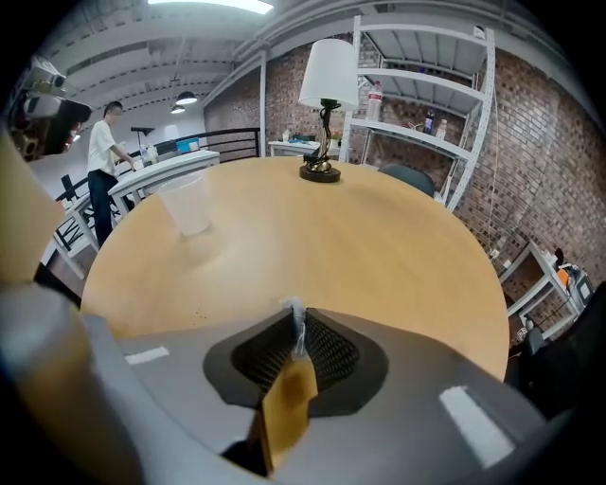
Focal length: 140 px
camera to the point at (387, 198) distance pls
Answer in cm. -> about 34.0 cm
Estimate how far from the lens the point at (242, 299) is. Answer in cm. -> about 12.7 cm
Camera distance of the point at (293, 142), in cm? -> about 136.2 cm
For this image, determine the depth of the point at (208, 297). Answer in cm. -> about 12.4 cm
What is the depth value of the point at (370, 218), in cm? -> about 25.3 cm
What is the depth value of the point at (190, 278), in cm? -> about 13.7 cm
